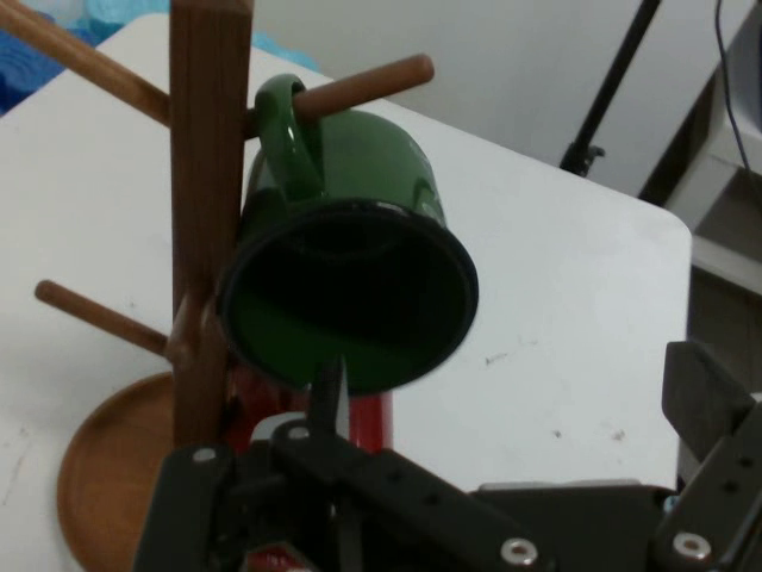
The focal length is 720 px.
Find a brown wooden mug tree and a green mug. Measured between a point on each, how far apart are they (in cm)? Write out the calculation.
Brown wooden mug tree: at (117, 449), depth ≈ 41.4 cm
Green mug: at (350, 268), depth ≈ 31.7 cm
Gap across the image ≈ 17.0 cm
Depth gap = 41.4 - 31.7 = 9.7 cm
Straight-line distance = √(gap across the image² + depth gap²) = √(17.0² + 9.7²) = 19.6 cm
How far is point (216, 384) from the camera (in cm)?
32.1
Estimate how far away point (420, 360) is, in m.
0.274
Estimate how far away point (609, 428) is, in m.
0.517
